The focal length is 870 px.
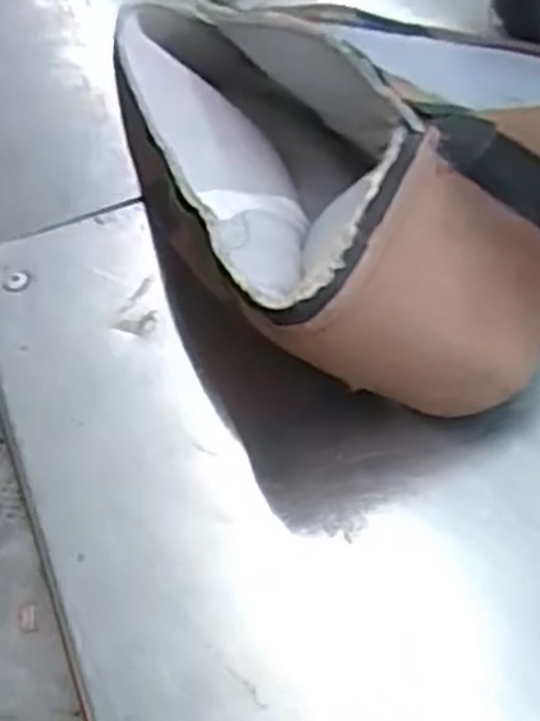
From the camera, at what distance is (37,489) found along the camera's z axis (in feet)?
0.983

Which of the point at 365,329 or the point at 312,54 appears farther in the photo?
the point at 312,54

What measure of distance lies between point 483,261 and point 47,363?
0.539 feet

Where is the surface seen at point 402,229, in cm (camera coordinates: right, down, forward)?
(4.0, -3.9, 26.3)

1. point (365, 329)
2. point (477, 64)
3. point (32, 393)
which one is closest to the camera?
point (365, 329)

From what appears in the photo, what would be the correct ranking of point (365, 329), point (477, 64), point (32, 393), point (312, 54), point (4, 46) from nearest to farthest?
1. point (365, 329)
2. point (312, 54)
3. point (32, 393)
4. point (477, 64)
5. point (4, 46)

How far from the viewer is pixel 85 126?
1.345 feet

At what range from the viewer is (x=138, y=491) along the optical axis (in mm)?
295

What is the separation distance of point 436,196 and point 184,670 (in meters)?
0.167

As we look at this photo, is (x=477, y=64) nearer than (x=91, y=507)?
No

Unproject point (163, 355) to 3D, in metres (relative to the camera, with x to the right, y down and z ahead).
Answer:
(-0.039, -0.001, 0.326)

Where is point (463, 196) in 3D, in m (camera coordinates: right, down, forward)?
(0.063, -0.053, 0.283)

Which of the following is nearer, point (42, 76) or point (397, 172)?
point (397, 172)

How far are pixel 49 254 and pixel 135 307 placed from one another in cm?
4.8

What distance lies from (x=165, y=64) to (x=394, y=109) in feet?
0.274

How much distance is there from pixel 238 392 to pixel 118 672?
104 mm

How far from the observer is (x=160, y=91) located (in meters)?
0.301

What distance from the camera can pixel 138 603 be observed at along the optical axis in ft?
0.888

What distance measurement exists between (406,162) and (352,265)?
0.168 ft

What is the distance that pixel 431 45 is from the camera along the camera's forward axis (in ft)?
1.360

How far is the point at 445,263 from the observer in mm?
270

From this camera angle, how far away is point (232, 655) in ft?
0.841

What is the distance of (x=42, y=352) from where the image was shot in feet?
1.096
